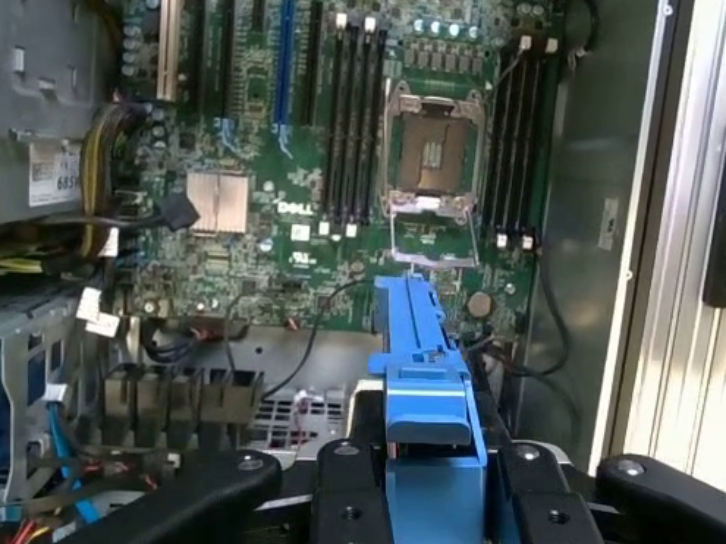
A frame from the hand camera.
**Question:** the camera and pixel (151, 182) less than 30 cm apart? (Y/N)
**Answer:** N

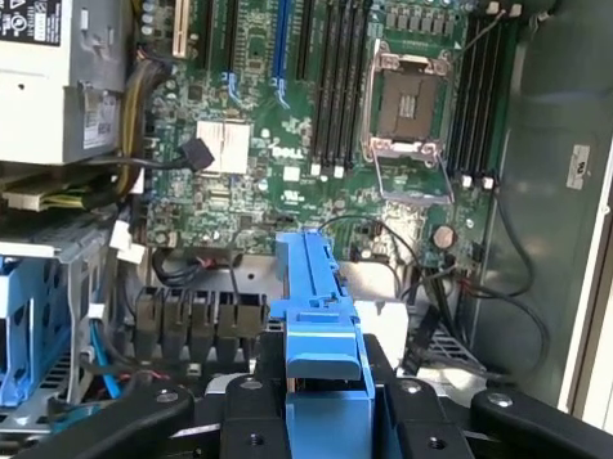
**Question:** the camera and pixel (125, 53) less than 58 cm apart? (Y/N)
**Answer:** Y

